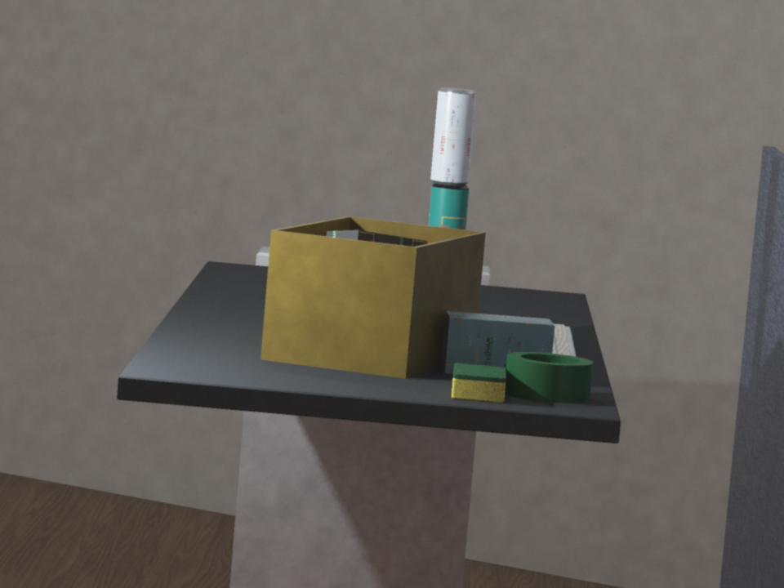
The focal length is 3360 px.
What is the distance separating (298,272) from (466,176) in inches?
17.46

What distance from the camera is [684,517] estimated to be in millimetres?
7749

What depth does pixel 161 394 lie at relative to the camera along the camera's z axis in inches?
162.90

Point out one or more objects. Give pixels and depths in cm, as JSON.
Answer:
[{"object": "sponge", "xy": [478, 383], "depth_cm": 417.8}]

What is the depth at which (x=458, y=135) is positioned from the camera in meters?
4.698

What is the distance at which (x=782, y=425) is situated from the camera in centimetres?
476.7

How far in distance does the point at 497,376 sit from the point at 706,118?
11.696 feet

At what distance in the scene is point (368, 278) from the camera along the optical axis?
4.331 meters

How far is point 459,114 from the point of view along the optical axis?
4695 mm

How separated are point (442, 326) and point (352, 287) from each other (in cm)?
16.9

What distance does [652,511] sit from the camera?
7786 mm

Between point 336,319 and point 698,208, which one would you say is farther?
point 698,208

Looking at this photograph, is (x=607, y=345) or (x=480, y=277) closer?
(x=480, y=277)

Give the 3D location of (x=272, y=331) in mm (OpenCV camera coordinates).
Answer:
(-156, 49, 4380)

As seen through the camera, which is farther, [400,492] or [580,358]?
[400,492]

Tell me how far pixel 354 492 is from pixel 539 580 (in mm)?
2079

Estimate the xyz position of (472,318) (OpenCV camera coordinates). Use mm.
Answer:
(105, 32, 4404)

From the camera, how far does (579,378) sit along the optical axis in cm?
423.5
